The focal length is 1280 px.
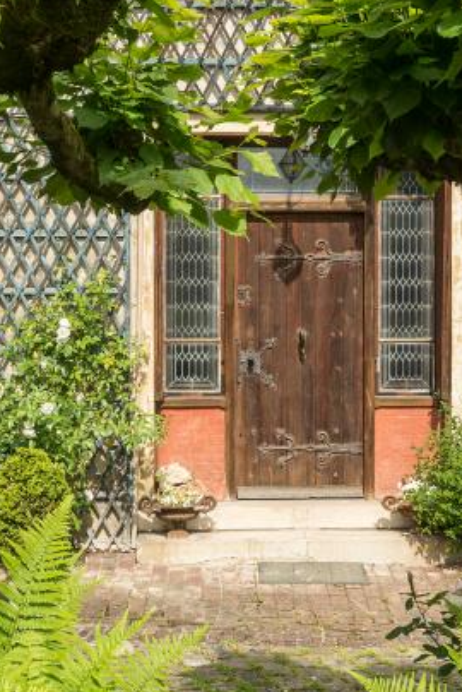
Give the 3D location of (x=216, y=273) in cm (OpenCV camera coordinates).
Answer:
(-10, -52, 914)

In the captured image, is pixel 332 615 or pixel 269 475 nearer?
pixel 332 615

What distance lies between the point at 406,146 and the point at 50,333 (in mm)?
5372

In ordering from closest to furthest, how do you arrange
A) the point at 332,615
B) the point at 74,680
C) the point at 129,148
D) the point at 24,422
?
the point at 74,680 → the point at 129,148 → the point at 332,615 → the point at 24,422

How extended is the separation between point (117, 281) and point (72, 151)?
4924mm

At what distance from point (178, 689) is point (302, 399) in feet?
12.4

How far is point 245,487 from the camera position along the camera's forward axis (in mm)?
9253

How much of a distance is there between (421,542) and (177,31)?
5416 mm

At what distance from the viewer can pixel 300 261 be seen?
30.2 feet

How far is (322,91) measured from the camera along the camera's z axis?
3.91 m

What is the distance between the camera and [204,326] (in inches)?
360

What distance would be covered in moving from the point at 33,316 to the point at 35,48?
5615 mm

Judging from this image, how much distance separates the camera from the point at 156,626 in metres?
7.04

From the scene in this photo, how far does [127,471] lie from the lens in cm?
872

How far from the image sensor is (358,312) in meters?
9.20

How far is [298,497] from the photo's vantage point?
9182mm

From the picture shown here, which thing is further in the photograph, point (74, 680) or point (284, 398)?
point (284, 398)

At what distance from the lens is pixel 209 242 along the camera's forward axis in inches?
359

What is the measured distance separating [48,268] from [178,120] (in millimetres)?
4870

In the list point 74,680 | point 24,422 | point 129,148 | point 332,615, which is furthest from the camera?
point 24,422

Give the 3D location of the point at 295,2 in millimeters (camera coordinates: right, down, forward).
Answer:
(230, -1232, 4544)

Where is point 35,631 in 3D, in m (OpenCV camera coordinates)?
(-0.47, 0.68, 3.09)

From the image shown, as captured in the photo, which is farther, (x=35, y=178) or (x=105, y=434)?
(x=105, y=434)
